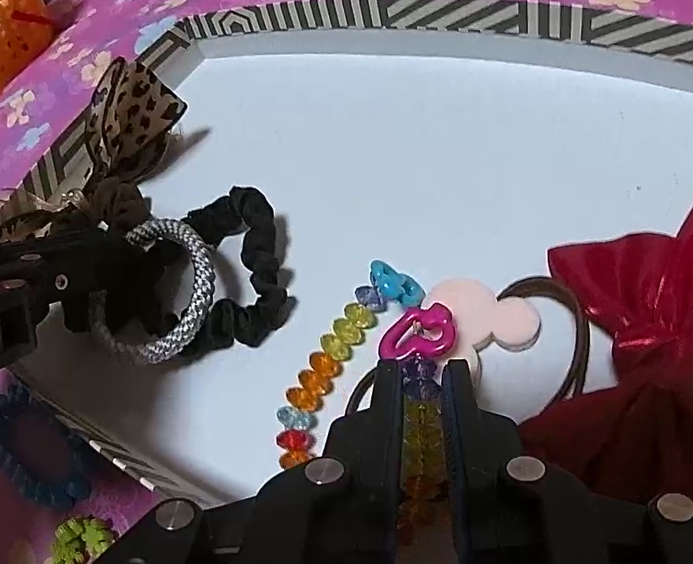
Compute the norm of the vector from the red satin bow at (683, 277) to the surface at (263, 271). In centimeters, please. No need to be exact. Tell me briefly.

Close to 13 cm.

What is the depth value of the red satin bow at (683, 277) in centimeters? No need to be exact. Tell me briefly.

Roughly 11 cm from the viewpoint.

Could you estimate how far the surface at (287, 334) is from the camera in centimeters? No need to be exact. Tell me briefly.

The surface at (287, 334) sits about 16 cm away.

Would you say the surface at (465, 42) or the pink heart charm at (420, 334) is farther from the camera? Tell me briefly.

It would be the surface at (465, 42).

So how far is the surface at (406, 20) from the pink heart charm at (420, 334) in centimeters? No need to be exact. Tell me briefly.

17 cm

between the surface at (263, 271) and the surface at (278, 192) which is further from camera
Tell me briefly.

Probably the surface at (278, 192).

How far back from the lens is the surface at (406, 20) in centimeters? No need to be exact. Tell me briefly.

Roughly 22 cm from the viewpoint.

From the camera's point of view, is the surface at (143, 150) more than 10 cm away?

Yes.

